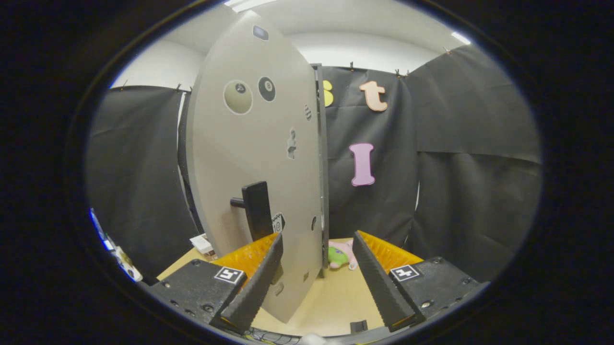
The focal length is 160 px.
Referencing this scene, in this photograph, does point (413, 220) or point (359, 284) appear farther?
point (413, 220)

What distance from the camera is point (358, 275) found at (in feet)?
1.835

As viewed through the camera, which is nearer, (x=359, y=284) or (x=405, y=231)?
(x=359, y=284)

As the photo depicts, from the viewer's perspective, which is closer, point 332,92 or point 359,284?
point 359,284

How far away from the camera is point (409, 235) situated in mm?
1082

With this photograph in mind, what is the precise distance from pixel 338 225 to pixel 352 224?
0.107 meters

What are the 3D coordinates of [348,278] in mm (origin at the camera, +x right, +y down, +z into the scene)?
(163, 508, 553)

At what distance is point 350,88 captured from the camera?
3.078 ft

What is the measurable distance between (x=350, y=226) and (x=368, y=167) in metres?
0.522

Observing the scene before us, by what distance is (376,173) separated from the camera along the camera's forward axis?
1.028m

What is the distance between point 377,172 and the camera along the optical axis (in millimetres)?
1028

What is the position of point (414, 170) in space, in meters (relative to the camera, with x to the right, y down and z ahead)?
(0.768, -0.073, 1.002)

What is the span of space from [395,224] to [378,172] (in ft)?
1.717

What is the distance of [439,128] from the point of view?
706 mm

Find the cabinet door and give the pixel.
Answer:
(254,158)

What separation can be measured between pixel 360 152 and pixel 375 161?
137mm

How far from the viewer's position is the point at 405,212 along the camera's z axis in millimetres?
1065

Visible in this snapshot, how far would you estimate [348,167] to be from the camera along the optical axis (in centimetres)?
102.1
